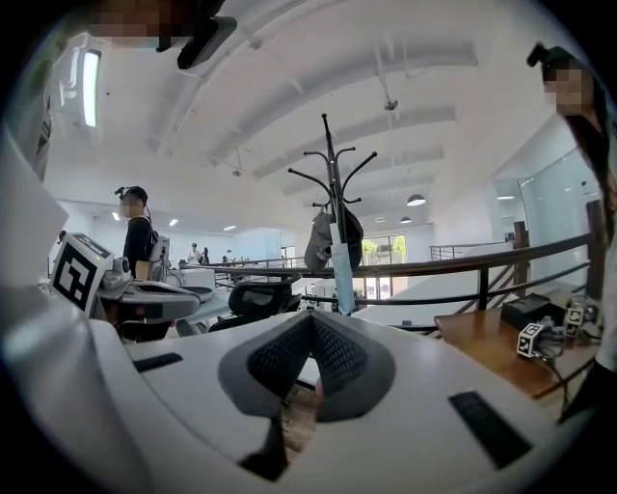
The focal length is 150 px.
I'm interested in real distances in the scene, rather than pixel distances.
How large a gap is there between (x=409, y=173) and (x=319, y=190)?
302.4cm

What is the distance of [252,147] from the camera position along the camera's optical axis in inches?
111.68

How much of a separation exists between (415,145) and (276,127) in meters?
3.339

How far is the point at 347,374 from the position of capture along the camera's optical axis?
0.063m

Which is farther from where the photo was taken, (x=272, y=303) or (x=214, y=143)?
(x=214, y=143)

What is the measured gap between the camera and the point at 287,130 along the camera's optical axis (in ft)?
8.529

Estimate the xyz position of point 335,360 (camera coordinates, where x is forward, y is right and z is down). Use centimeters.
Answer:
(7.3, 1.5, 7.0)

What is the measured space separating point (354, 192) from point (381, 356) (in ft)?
18.015

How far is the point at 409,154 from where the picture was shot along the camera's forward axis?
3.101 m

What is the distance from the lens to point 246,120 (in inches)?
84.79

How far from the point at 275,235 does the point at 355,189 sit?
145.58 inches

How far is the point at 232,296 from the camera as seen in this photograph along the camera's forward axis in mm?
496

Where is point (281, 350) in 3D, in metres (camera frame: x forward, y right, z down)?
(0.071, -0.017, 0.060)

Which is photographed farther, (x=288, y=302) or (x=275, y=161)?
(x=275, y=161)

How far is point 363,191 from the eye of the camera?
16.037 ft

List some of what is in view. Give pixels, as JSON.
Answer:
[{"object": "wooden desk", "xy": [501, 348]}, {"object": "black box", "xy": [526, 308]}]

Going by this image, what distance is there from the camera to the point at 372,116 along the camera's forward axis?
2.292 m

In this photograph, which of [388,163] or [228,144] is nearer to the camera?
[228,144]
